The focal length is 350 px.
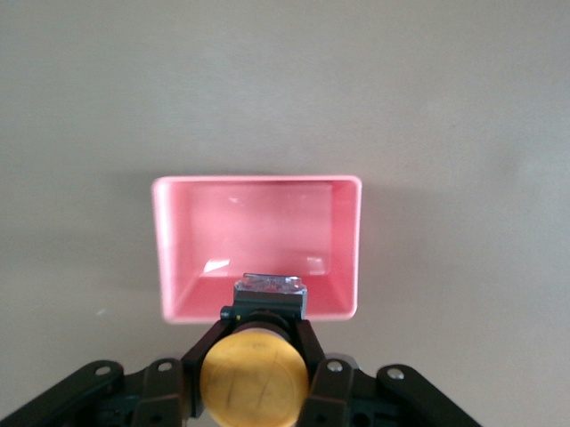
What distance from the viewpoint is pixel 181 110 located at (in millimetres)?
298

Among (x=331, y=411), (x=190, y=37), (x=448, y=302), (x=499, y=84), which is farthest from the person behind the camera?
(x=448, y=302)

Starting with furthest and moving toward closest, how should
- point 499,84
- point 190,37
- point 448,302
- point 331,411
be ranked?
point 448,302
point 499,84
point 190,37
point 331,411

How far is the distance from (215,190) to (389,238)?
0.559 ft

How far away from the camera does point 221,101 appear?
299 mm

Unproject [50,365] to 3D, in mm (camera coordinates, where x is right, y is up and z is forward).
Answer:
(-233, -148, 335)

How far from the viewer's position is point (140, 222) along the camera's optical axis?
1.032ft

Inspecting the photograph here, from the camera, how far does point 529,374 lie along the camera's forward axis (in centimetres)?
36.8

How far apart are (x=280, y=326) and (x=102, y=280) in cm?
24.5

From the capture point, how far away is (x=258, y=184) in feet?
1.016

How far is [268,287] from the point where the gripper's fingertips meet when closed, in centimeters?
2.6

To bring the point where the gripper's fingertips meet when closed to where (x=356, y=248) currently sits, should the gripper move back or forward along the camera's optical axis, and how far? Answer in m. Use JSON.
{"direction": "forward", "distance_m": 0.097}

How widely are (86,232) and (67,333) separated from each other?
0.341ft

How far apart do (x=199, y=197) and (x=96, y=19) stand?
0.167 meters

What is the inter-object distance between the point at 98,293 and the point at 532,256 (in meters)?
0.427

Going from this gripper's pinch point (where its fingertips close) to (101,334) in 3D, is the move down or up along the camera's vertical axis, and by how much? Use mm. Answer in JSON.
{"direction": "down", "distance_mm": 56}

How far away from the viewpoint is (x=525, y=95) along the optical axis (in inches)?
12.31

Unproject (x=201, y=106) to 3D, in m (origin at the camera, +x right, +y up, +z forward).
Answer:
(-0.074, 0.094, 0.298)

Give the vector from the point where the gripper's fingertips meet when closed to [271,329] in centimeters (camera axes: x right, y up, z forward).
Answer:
(0.5, 1.5, -3.1)

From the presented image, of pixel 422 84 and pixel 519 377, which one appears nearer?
pixel 422 84

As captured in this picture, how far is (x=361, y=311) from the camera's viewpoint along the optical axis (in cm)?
34.4

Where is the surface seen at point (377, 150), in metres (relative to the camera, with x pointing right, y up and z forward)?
(0.082, 0.059, 0.314)

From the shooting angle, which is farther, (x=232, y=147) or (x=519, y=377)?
(x=519, y=377)

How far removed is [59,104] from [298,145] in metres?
0.208

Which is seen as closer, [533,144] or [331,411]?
[331,411]

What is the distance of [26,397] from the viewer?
34.0 centimetres

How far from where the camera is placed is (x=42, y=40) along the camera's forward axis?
0.282 metres
